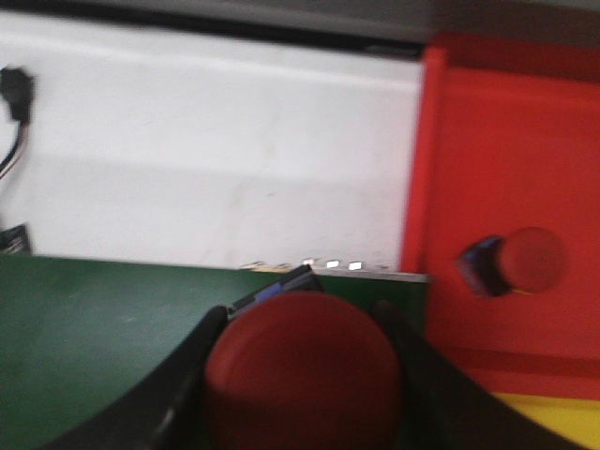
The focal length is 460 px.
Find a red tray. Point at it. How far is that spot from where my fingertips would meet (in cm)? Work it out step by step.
Where the fingertips would meet: pixel (309, 340), depth ~ 11.7 cm
Red tray: pixel (507, 161), depth ~ 35.0 cm
Ahead = object depth - fingertip depth = 35.0 - 11.7 = 23.3 cm
Right of the fingertips ~ 15.6 cm
Down from the fingertips ~ -7.1 cm
Total distance = sqrt(ahead**2 + right**2 + down**2) = sqrt(23.3**2 + 15.6**2 + (-7.1)**2) = 28.9 cm
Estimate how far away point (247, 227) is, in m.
0.335
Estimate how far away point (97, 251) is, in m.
0.328
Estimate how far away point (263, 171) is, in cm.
34.5
